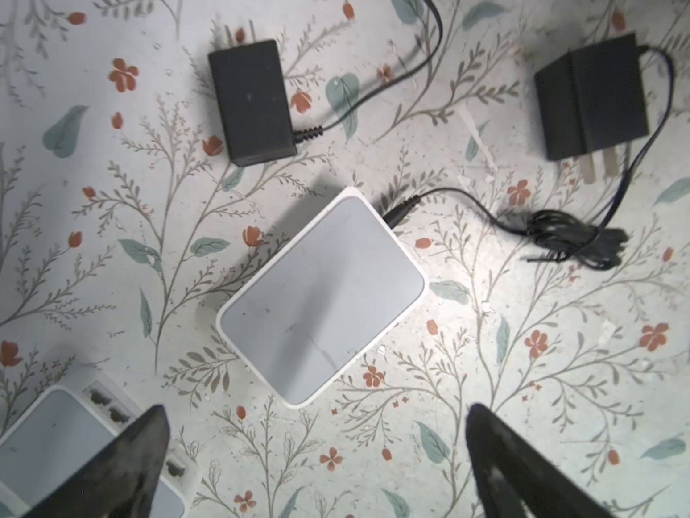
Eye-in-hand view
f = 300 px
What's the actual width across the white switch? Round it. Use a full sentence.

For the white switch, the width is 3 in.

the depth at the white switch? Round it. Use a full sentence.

The white switch lies at roughly 6 in from the camera.

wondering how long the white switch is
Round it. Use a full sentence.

The true length of the white switch, not its pixel size, is 4 in.

